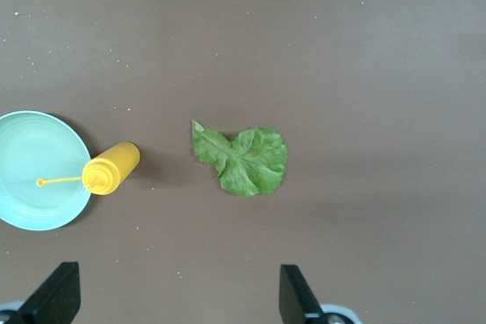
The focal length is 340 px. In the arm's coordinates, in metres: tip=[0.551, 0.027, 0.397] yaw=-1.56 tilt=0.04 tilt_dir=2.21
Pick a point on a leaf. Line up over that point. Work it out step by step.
Leaf: pixel (249, 163)
Spot straight below the gripper: (204, 150)
Gap right in the image ≈ 0.072 m
Gap up in the image ≈ -0.022 m
Image right, in the arm's axes = (cos(yaw), sin(yaw)) = (cos(-1.56), sin(-1.56)) = (0.011, -1.000)
Image up, in the arm's axes = (-sin(yaw), cos(yaw)) = (1.000, 0.011)
Move = gap right × image right + gap up × image up = 0.072 × (0.011, -1.000) + (-0.022) × (1.000, 0.011) = (-0.021, -0.072) m
New position = tip + move = (0.551, 0.027) + (-0.021, -0.072) = (0.530, -0.045) m
Distance to move = √((-0.021)² + (-0.072)²) = 0.075 m
Lined up before moving (within 0.02 m)? 0.075 ≥ 0.02, so no
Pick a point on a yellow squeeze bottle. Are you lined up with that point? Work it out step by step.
Yellow squeeze bottle: pixel (106, 170)
Spot straight below the gripper: (204, 150)
Gap right in the image ≈ -0.115 m
Gap up in the image ≈ -0.001 m
Image right, in the arm's axes = (cos(yaw), sin(yaw)) = (cos(-1.56), sin(-1.56)) = (0.011, -1.000)
Image up, in the arm's axes = (-sin(yaw), cos(yaw)) = (1.000, 0.011)
Move = gap right × image right + gap up × image up = -0.115 × (0.011, -1.000) + (-0.001) × (1.000, 0.011) = (-0.002, 0.115) m
New position = tip + move = (0.551, 0.027) + (-0.002, 0.115) = (0.549, 0.142) m
Distance to move = √((-0.002)² + 0.115²) = 0.115 m
Lined up (within 0.02 m)? 0.115 ≥ 0.02, so no
